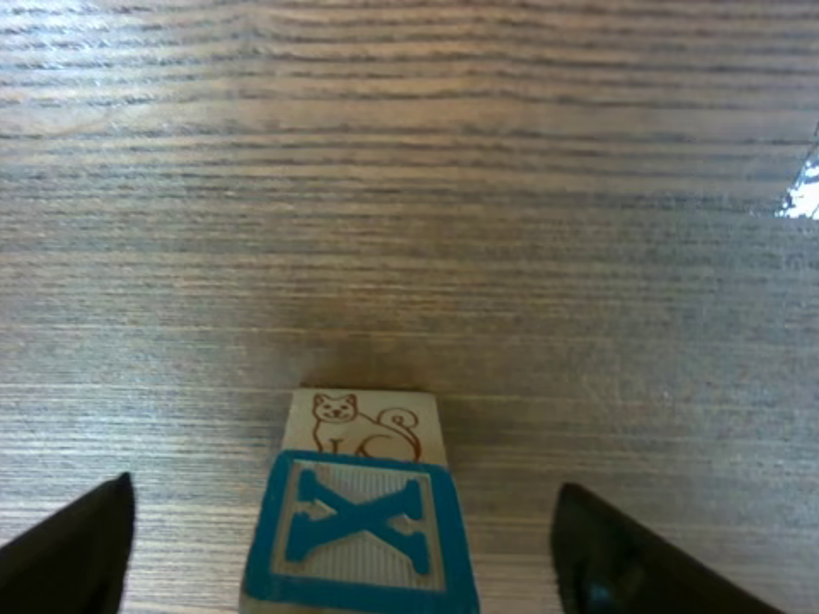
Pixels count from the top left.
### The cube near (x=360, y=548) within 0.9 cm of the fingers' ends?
No.

